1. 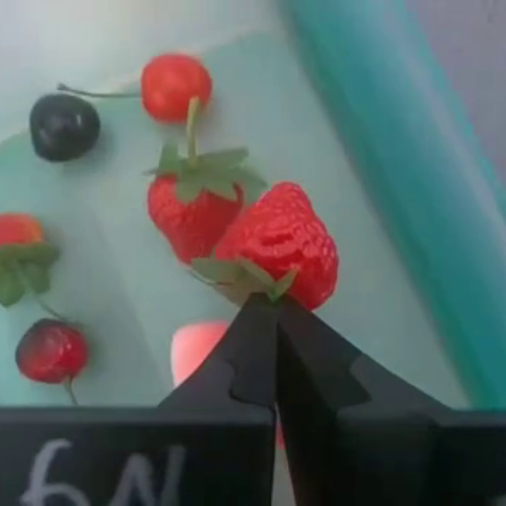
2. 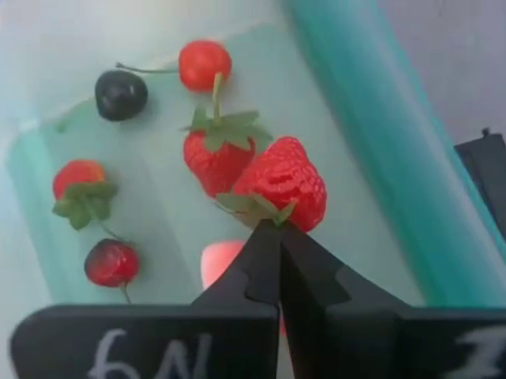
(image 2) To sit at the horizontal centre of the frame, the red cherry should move right.
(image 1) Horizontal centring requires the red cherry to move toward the right.
